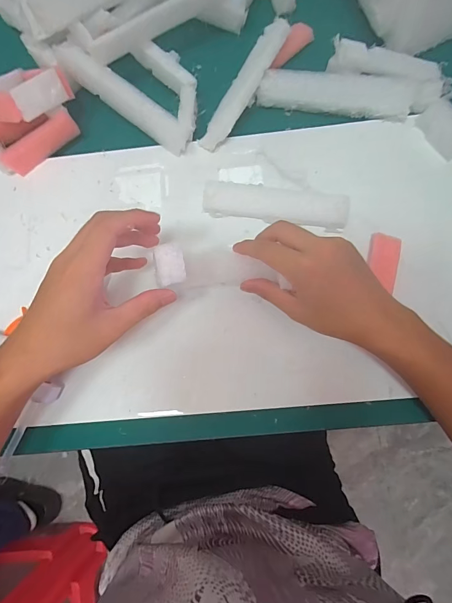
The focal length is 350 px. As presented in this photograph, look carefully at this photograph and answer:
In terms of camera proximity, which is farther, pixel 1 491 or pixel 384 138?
pixel 1 491

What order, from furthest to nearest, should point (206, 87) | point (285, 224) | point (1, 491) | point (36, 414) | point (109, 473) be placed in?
point (1, 491) → point (109, 473) → point (206, 87) → point (36, 414) → point (285, 224)

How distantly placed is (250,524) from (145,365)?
0.224 meters

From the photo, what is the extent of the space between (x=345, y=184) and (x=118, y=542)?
21.00 inches

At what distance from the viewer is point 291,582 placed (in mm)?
307

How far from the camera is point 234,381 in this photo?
1.148 ft

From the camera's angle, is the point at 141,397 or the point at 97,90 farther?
the point at 97,90

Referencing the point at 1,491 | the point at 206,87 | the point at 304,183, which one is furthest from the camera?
the point at 1,491

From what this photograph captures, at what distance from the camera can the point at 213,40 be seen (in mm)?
429

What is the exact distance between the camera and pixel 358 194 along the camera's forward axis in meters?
0.376

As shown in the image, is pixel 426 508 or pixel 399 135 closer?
pixel 399 135

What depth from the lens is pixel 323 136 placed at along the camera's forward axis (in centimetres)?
38.8

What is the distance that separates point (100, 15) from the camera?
392 mm

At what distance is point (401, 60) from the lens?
38.7 centimetres

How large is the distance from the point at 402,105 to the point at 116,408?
432 mm

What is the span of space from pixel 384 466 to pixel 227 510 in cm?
84.5

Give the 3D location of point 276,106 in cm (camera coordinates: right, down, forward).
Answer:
(5.8, -22.6, 40.4)

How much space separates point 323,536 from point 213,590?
0.197 meters

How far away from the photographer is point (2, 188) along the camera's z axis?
0.405 m

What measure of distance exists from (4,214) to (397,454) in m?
1.141

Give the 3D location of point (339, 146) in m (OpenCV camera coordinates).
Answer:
(0.126, -0.171, 0.386)

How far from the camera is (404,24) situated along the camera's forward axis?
0.377 m

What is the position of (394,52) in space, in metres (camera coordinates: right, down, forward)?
(0.189, -0.278, 0.388)
